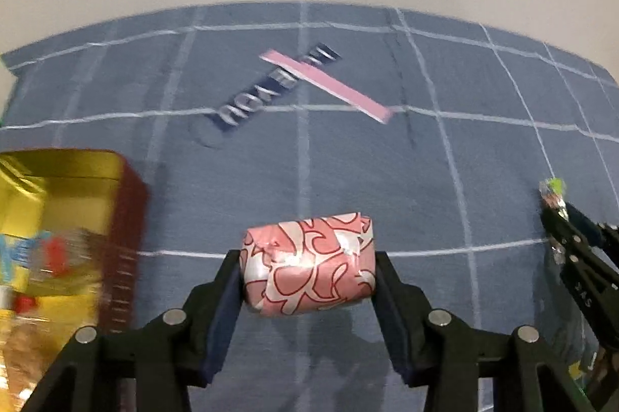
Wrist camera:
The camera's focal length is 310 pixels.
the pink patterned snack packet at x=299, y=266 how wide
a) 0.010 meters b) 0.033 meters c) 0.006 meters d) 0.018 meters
b
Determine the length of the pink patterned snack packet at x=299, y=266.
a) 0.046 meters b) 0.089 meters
a
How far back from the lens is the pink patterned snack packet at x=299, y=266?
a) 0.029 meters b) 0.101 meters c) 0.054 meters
b
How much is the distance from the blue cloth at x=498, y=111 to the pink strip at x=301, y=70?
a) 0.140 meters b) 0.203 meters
b
